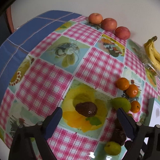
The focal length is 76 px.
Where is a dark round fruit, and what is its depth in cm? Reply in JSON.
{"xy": [86, 109], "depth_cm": 14.0}
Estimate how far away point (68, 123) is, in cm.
14.7
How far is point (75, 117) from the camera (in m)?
0.16
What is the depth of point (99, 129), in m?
0.16
